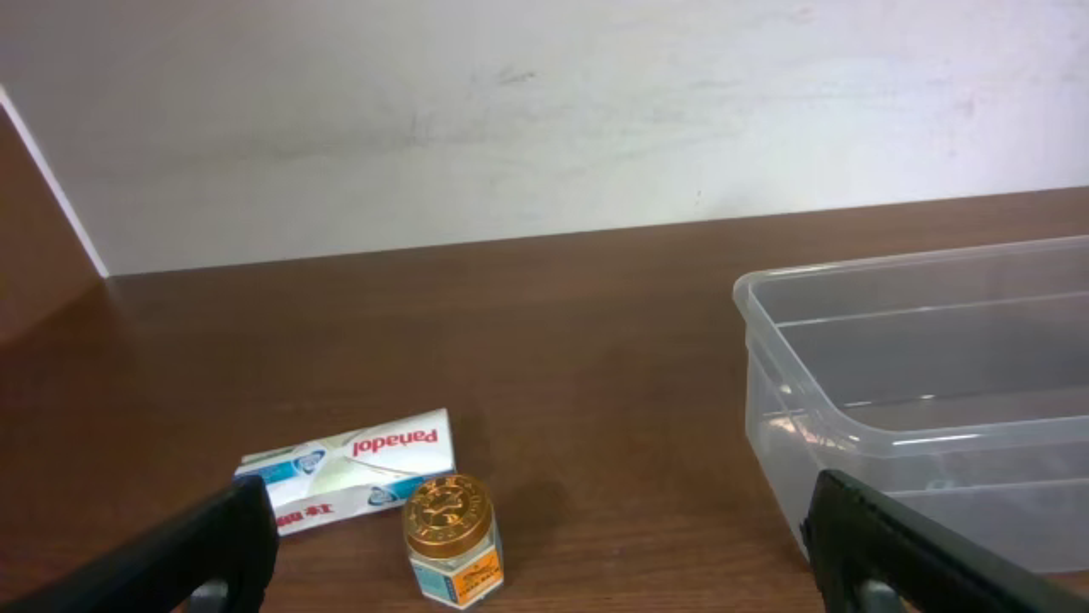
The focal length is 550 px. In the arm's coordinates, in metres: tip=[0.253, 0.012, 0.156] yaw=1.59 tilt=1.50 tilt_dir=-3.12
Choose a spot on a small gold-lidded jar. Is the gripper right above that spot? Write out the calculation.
Small gold-lidded jar: pixel (451, 535)
Spot straight below the gripper: below the image
Offset right in the image: about -0.051 m
Offset up in the image: about 0.088 m
Image right, in the arm's axes = (cos(yaw), sin(yaw)) = (cos(1.59), sin(1.59)) = (-0.019, 1.000)
Image up, in the arm's axes = (-sin(yaw), cos(yaw)) = (-1.000, -0.019)
Move = offset right * image right + offset up * image up = -0.051 * (-0.019, 1.000) + 0.088 * (-1.000, -0.019) = (-0.087, -0.053) m
Target = tip + move = (0.253, 0.012) + (-0.087, -0.053) = (0.166, -0.041) m
Distance to move = sqrt((-0.087)^2 + (-0.053)^2) = 0.102 m
Lined up (within 0.02 m)? 0.102 >= 0.02, so no
